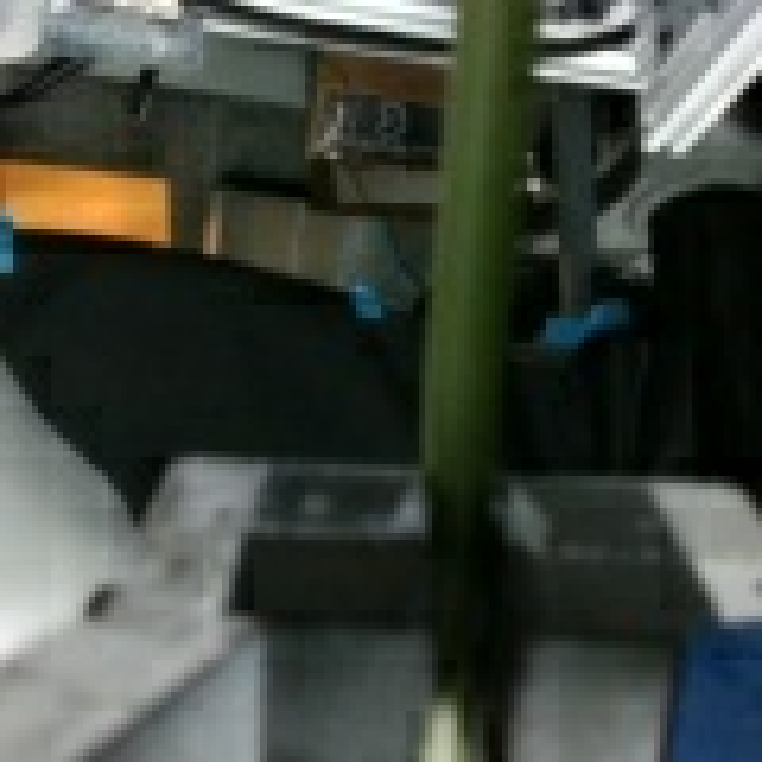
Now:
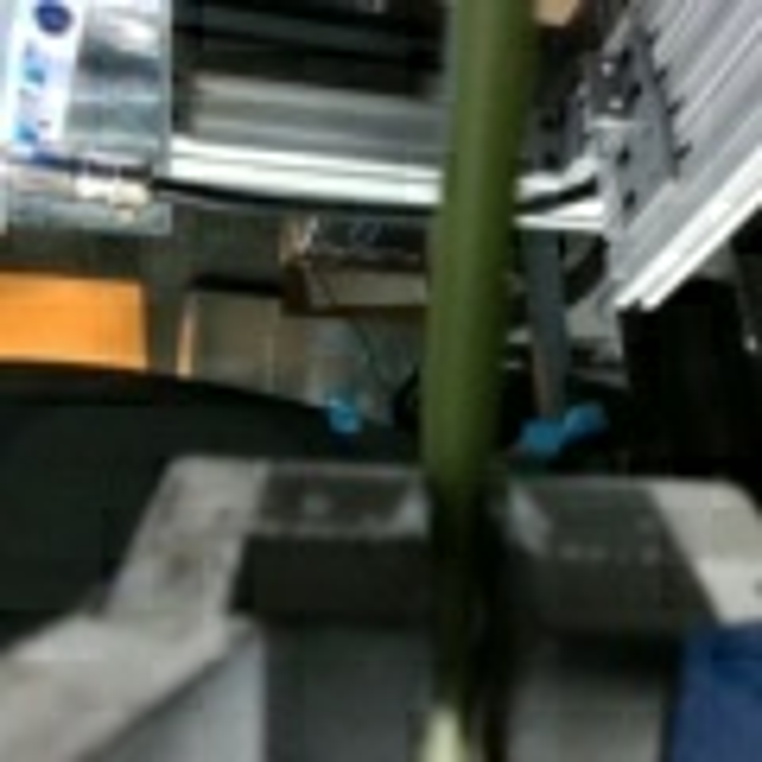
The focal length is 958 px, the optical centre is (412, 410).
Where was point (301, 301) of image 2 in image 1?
[328, 199]
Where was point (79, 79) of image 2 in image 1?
out of view
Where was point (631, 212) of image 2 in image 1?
[666, 51]
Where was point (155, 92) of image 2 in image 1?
out of view
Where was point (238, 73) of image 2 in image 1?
out of view
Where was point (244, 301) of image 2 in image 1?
[270, 202]
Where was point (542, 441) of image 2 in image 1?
[563, 337]
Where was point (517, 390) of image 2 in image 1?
[541, 290]
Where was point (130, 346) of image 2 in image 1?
[156, 243]
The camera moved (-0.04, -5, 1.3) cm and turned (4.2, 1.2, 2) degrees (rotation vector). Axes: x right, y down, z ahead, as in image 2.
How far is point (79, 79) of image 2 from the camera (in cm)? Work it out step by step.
Match in image 1: out of view, so can't triangulate
Estimated depth ≈ 44.8 cm
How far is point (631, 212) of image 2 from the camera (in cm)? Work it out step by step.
Match in image 1: (666, 51)
Lens distortion: small
With the camera's turn undone = (666, 51) rotated by (-4.2, -1.2, -2) degrees = (628, 123)
Shift in y = 123 - 212 = -89 px
Pixels from centre = 123 - 410 = -287 px
Depth = (focal length * move down - pixels from centre * move ahead) / shift = (958 * (-5) - (-287) * 1.3) / (-89) = (-4790 - (-373.1)) / (-89) = -4416.9 / (-89) = 49.6 cm
